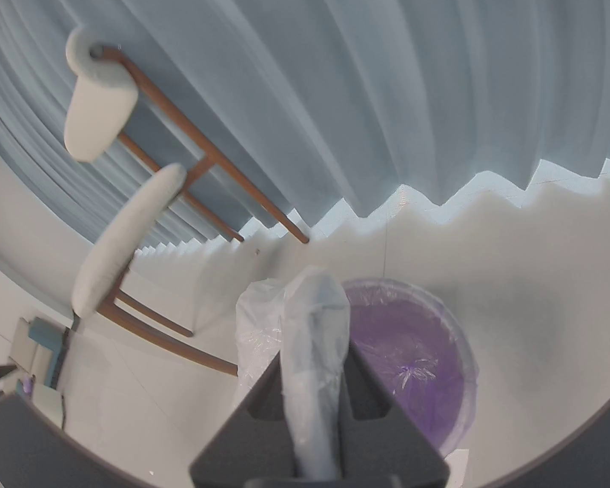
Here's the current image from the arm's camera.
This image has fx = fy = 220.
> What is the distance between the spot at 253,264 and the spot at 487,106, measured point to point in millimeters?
820mm
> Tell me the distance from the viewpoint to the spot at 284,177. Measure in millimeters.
570mm
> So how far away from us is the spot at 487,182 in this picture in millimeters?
467mm
